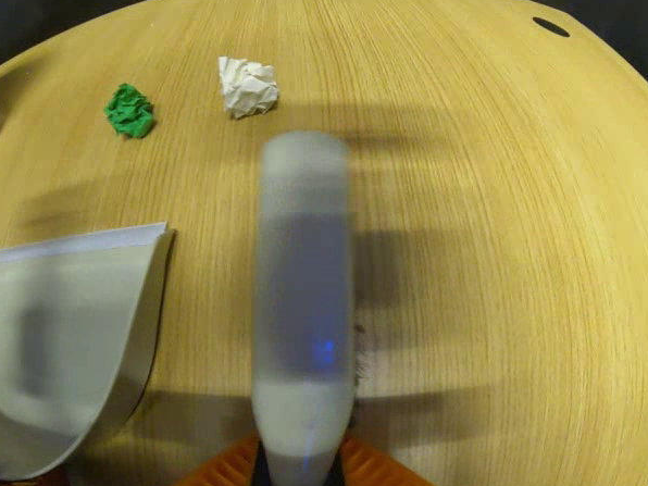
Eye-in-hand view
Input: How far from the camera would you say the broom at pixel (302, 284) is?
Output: 11.5 centimeters
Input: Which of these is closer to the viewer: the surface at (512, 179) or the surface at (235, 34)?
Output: the surface at (512, 179)
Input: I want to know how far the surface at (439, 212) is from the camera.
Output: 18.8 centimeters
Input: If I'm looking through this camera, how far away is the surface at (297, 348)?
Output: 10.8 centimeters
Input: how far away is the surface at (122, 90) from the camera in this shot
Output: 21.3 centimeters
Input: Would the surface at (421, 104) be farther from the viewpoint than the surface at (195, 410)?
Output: yes
